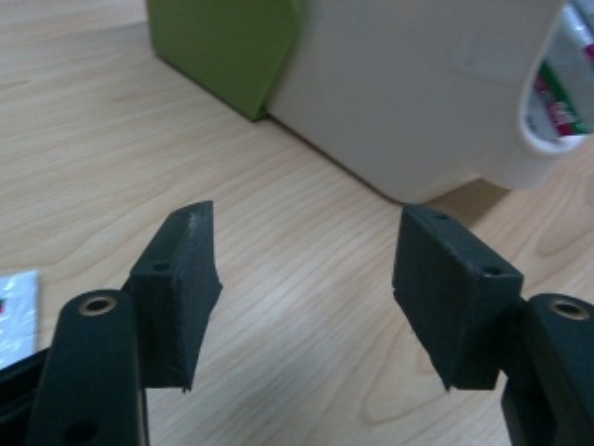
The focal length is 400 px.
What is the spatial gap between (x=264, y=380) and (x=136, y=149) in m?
0.141

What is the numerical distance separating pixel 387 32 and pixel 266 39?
65 millimetres

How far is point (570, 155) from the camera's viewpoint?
0.251m

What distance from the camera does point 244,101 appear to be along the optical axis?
0.233m

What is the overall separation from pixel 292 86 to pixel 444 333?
16.1cm

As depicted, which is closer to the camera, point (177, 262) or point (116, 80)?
point (177, 262)

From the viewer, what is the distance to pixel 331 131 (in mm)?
207

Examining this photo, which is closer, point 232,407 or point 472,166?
point 232,407

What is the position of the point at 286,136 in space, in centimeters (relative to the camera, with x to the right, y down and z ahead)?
(-0.6, -5.0, 23.3)

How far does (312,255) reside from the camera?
0.564 feet

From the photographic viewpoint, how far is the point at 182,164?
20.5cm

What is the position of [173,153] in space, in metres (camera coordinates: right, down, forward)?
(-0.066, -0.037, 0.211)

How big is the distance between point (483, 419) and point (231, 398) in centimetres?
8.1

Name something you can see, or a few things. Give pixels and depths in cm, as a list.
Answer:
- green box (223, 47): 22.5 cm

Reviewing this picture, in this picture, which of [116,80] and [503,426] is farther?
[116,80]

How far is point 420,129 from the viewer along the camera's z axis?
0.169 metres

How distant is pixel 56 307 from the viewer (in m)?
0.140

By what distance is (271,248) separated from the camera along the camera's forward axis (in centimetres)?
17.2
